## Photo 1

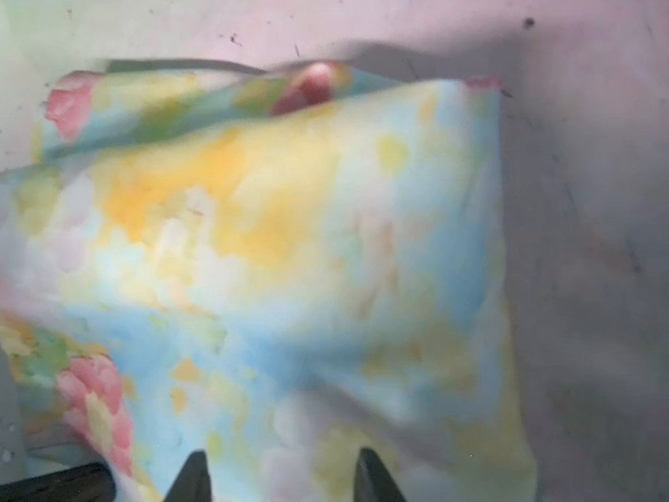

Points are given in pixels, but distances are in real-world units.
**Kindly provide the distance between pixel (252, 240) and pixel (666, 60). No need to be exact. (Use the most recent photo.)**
approximately 12 centimetres

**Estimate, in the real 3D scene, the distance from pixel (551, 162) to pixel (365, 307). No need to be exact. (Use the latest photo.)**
approximately 7 centimetres

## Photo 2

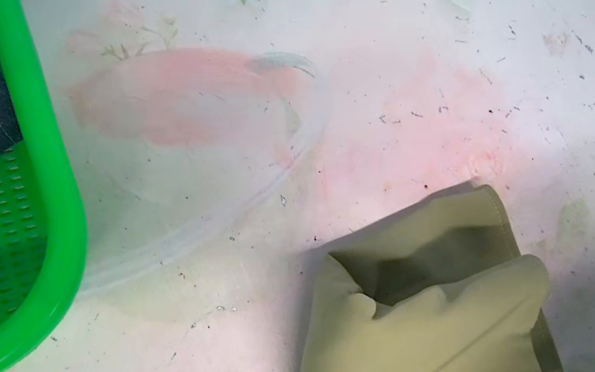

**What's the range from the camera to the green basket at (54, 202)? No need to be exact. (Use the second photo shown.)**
approximately 22 centimetres

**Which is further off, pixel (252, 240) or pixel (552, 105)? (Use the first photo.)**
pixel (552, 105)

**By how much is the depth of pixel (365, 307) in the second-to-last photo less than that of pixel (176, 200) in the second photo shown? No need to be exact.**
22 centimetres

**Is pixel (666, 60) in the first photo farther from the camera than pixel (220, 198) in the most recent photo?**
no

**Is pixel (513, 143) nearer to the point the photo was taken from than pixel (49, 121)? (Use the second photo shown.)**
no

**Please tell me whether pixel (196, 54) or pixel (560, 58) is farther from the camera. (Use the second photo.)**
pixel (560, 58)

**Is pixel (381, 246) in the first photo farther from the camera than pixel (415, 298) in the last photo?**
no

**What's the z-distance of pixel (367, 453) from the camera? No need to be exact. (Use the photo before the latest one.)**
approximately 10 centimetres

